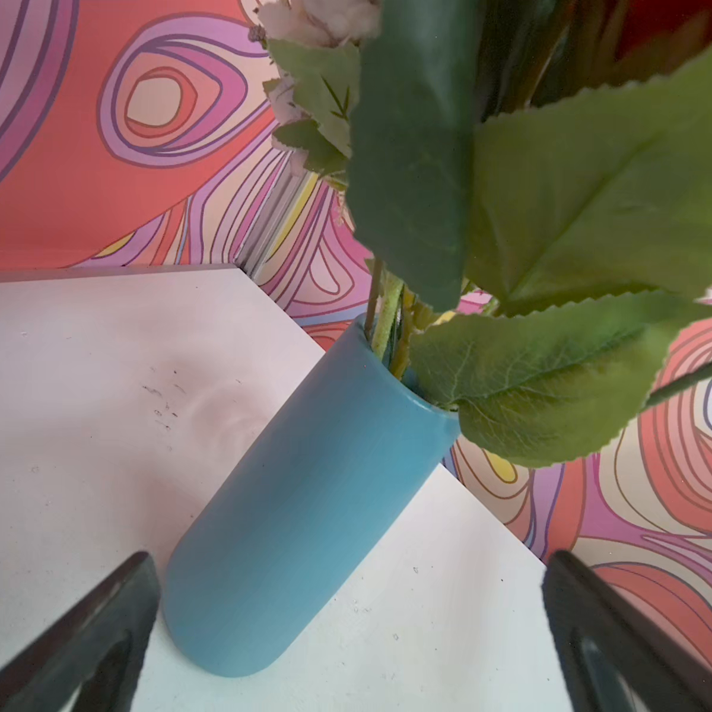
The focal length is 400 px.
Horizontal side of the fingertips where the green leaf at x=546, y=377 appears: right
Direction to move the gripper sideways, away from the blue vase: right.
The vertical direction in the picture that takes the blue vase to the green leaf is up.
